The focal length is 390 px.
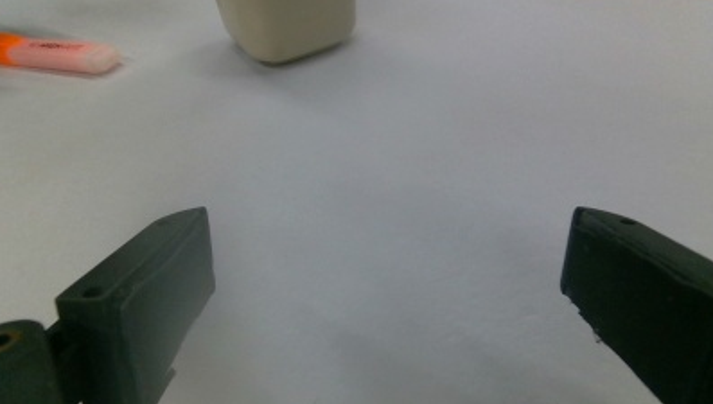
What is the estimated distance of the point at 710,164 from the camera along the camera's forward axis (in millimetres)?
174

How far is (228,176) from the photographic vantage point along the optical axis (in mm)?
187

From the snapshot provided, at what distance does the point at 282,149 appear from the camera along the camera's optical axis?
19.9cm

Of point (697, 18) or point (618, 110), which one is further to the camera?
point (697, 18)

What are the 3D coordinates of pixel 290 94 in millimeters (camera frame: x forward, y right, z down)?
(236, -40, -66)

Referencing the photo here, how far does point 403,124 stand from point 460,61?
78 mm

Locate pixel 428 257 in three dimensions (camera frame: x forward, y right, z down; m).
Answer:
(0.149, 0.027, 0.021)

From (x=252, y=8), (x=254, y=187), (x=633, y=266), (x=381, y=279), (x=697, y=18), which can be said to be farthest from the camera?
(x=697, y=18)

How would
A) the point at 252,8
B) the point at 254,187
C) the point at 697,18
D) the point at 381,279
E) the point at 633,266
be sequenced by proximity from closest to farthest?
the point at 633,266 < the point at 381,279 < the point at 254,187 < the point at 252,8 < the point at 697,18

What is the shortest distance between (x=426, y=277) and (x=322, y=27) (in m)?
0.184

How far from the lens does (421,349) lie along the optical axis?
0.126 meters

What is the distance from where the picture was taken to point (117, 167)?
198 mm

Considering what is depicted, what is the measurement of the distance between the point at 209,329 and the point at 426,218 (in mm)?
93

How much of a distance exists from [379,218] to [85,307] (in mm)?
119

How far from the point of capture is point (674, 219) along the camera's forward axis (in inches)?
6.05

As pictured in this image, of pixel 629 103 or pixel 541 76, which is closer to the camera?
pixel 629 103

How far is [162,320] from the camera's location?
0.068 m

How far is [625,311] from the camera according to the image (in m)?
0.076

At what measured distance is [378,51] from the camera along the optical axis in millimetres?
266

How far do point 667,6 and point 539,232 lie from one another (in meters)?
0.262

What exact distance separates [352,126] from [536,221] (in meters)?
0.102

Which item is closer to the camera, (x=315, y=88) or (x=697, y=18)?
(x=315, y=88)

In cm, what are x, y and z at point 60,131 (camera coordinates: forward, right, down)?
(22.3, -17.3, -4.1)
